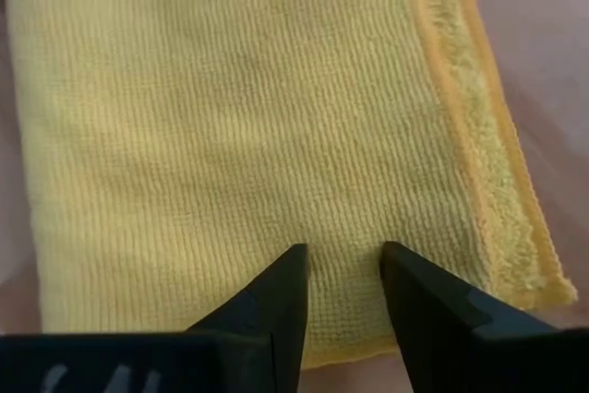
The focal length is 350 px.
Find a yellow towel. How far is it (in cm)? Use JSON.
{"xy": [248, 127], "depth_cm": 11.8}
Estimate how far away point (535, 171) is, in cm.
11.3
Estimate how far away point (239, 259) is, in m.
0.11
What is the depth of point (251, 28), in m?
0.12
